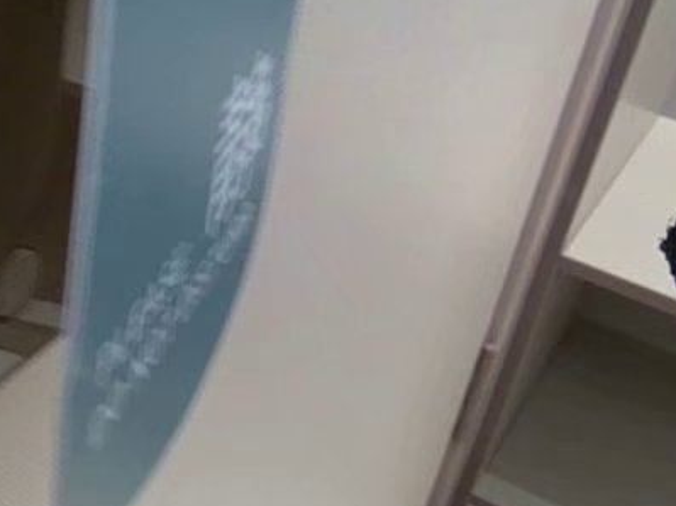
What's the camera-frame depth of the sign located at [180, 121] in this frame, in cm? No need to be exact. roughly 15 cm
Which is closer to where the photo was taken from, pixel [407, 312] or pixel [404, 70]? pixel [404, 70]
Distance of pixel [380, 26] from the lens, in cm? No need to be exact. roughly 45 cm
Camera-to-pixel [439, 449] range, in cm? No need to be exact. roughly 122 cm
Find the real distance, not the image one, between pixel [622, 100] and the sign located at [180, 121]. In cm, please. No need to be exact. roughly 101 cm
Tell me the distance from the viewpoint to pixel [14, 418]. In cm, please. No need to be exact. roughly 27 cm
